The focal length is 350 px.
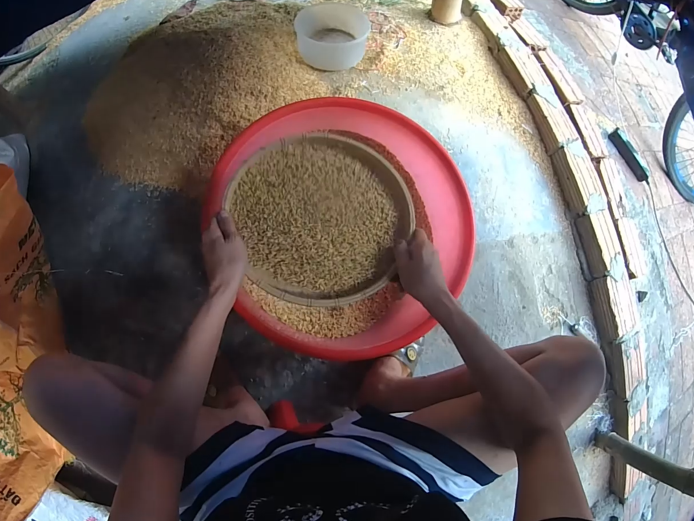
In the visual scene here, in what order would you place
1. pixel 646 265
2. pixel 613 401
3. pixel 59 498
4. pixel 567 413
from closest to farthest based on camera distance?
pixel 567 413
pixel 59 498
pixel 613 401
pixel 646 265

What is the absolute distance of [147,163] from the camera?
0.66 metres

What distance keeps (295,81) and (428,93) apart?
0.34 metres

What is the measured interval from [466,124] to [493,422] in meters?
0.71

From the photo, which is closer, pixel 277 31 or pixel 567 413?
pixel 567 413

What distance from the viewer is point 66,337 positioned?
55.5 centimetres

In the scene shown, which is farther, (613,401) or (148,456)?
(613,401)

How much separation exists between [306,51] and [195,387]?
2.515 feet

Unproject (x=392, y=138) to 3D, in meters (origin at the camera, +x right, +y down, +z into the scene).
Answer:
(0.093, -0.245, 0.674)

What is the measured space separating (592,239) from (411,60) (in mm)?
662

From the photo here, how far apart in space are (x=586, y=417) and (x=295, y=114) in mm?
1029

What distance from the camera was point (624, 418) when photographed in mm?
681

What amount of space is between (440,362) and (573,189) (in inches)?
22.51

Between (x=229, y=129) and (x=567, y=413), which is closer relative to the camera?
(x=567, y=413)

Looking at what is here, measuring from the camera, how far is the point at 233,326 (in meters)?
0.64

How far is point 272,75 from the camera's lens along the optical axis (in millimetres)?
672

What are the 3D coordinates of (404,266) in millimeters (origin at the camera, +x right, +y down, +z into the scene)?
(74, 7, 450)

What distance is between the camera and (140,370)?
591 mm

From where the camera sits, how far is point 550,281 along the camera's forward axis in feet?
2.56

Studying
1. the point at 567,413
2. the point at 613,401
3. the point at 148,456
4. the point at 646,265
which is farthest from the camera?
the point at 646,265

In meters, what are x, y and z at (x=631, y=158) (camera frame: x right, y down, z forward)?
(0.971, -0.367, 0.864)

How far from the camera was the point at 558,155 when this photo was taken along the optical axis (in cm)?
79.1

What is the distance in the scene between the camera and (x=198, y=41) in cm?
57.8
